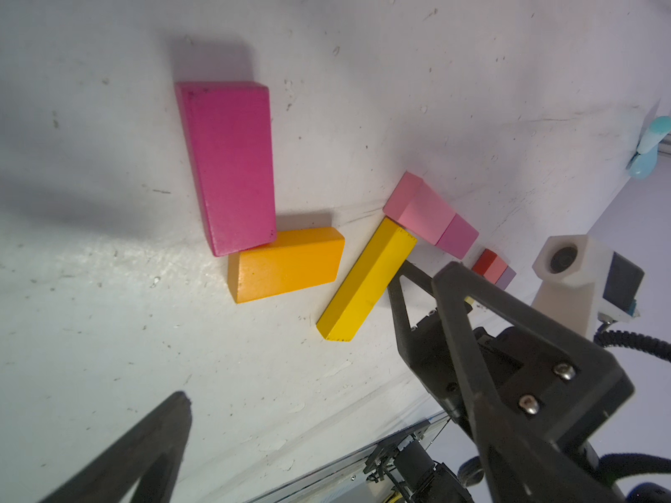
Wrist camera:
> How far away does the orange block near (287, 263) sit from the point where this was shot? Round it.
0.14m
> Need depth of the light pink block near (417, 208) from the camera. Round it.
0.18m
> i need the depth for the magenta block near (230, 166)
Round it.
0.10m
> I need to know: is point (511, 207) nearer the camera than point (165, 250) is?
No
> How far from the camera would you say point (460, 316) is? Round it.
0.13m
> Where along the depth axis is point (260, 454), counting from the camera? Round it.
0.26m
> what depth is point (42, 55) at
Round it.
0.08m
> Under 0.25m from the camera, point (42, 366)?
Yes
